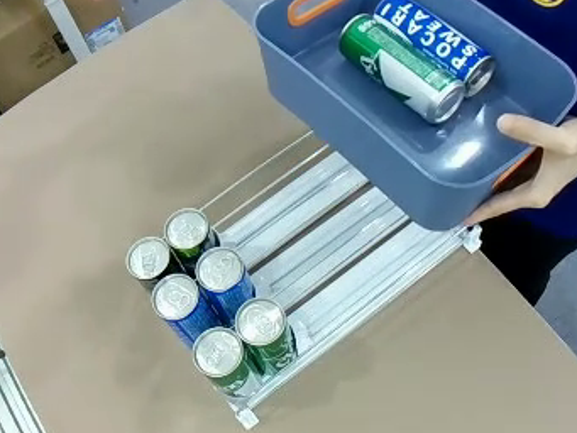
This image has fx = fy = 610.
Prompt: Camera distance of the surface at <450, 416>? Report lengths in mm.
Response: 669

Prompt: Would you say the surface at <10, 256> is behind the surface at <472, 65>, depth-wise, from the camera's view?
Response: Yep.

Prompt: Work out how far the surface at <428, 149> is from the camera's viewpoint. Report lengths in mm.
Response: 588

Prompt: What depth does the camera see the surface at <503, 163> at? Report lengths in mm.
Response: 554

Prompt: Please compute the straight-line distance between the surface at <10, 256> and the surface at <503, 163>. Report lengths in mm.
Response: 692

